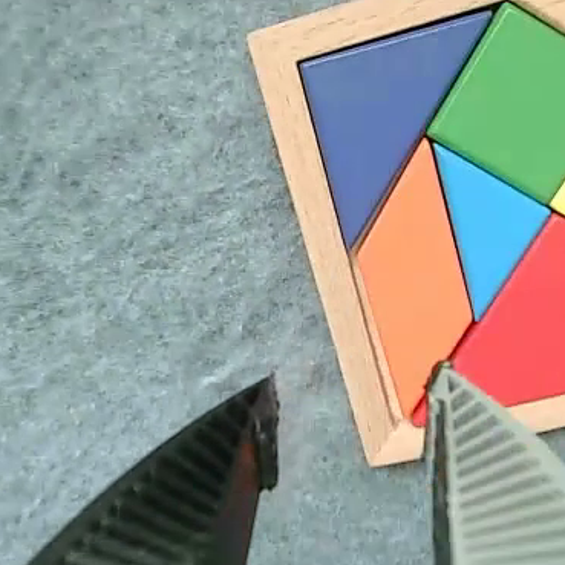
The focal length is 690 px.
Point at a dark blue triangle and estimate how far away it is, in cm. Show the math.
Pixel: (374, 94)
Opposite edges: (305, 62), (422, 132)
Span in pixels = √((422 - 305)² + (132 - 62)²) = 136 px
Physical span ≈ 3.3 cm
Depth = focal length × physical span / span in pixels = 690 × 3.3 / 136 = 16.7 cm
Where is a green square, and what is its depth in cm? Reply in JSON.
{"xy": [532, 97], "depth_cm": 16.7}
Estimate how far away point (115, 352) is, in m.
0.201
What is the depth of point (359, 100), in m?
0.170
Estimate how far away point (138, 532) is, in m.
0.091
